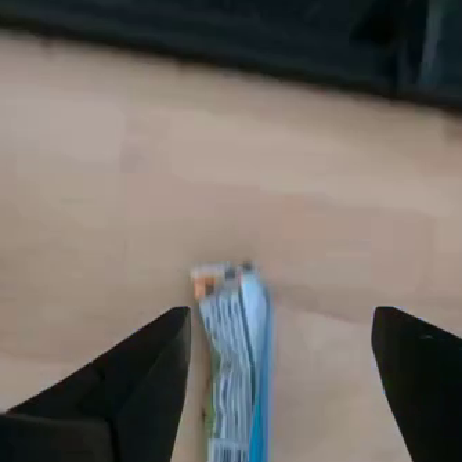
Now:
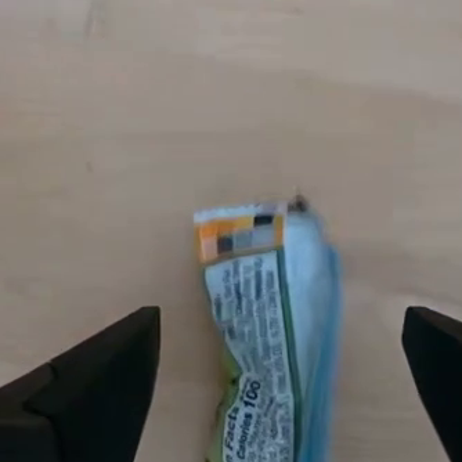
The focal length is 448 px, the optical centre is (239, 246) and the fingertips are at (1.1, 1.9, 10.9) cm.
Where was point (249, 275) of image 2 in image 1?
[224, 305]
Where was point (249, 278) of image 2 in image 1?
[224, 306]
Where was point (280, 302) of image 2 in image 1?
[241, 318]
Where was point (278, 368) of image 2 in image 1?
[242, 352]
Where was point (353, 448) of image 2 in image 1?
[284, 398]
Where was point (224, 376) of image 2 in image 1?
[211, 361]
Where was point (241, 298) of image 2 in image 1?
[220, 317]
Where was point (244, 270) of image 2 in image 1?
[221, 302]
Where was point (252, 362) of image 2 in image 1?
[228, 352]
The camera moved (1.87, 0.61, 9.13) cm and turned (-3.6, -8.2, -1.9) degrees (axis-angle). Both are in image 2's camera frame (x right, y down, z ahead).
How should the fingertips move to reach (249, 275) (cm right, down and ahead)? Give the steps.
Match in image 1: (224, 305)
Lens distortion: small
With the camera's turn undone = (224, 305) rotated by (3.6, 8.2, 1.9) degrees = (287, 277)
Parallax in x = 287 - 249 = 38 px
Pixels from centre = 287 - 239 = 48 px
Depth = (focal length · move right - pixels from centre · move ahead) / parallax = (448 · 1.87 - 48 · 9.13) / 38 = (837.76 - 438.24) / 38 = 399.52 / 38 = 10.5 cm
Right of the camera = (x - centre x) · depth / focal length = (249 - 239) · 10.5 / 448 = 0.2 cm
Down from the camera = (y - centre y) · depth / focal length = (275 - 246) · 10.5 / 448 = 0.7 cm
Offset = (right, down, depth) - fingertips = (0.2, 0.7, 10.5) - (1.1, 1.9, 10.9) = (-0.9, -1.2, -0.4) cm
Between the fingers? maybe
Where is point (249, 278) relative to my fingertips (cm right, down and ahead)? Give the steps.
Match in image 1: (224, 306)
Lens distortion: small
With the camera's turn undone = (224, 306) rotated by (3.6, 8.2, 1.9) degrees = (287, 278)
Parallax in x = 287 - 249 = 38 px
Pixels from centre = 287 - 239 = 48 px
Depth = (focal length · move right - pixels from centre · move ahead) / parallax = (448 · 1.87 - 48 · 9.13) / 38 = (837.76 - 438.24) / 38 = 399.52 / 38 = 10.5 cm
Right of the camera = (x - centre x) · depth / focal length = (249 - 239) · 10.5 / 448 = 0.2 cm
Down from the camera = (y - centre y) · depth / focal length = (278 - 246) · 10.5 / 448 = 0.8 cm
Offset = (right, down, depth) - fingertips = (0.2, 0.8, 10.5) - (1.1, 1.9, 10.9) = (-0.9, -1.1, -0.4) cm
Between the fingers? maybe
